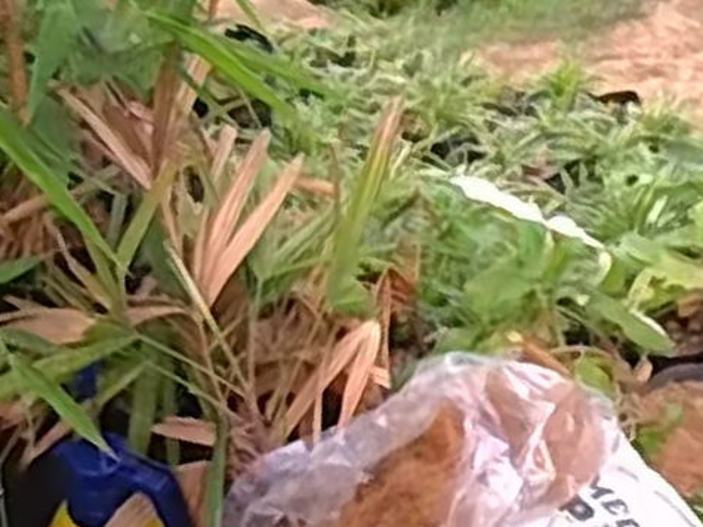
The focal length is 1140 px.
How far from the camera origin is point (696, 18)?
2801 millimetres

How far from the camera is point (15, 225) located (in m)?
1.141

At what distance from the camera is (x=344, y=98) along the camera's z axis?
2.067 m

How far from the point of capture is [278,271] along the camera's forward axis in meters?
1.043

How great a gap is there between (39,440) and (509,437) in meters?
0.454

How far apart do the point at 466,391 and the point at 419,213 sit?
1.772 ft

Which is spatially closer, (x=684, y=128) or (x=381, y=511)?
(x=381, y=511)

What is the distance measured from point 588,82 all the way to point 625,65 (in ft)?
1.811

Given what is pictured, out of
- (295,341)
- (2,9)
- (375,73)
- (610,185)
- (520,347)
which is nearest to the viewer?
(2,9)

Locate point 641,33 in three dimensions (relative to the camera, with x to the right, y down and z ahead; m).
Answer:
(0.684, -0.542, 2.728)

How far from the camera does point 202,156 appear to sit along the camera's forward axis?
3.404ft

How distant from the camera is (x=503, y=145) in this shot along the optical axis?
1961mm

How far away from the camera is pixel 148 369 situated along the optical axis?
1.114 m

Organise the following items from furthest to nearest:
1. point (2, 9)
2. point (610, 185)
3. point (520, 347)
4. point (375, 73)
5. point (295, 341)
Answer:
point (375, 73) → point (610, 185) → point (520, 347) → point (295, 341) → point (2, 9)

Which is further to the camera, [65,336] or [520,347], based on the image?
[520,347]

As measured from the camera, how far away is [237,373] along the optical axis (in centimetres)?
101.7

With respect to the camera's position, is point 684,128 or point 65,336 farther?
point 684,128

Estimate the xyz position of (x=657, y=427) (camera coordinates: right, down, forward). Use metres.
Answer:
(0.326, 0.175, 1.221)

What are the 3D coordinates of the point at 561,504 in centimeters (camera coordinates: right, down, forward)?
(19.5, 22.3, 105.8)

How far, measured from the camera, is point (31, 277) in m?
1.131

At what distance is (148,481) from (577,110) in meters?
1.229

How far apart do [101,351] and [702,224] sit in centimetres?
67.7

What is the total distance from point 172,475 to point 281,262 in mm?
233
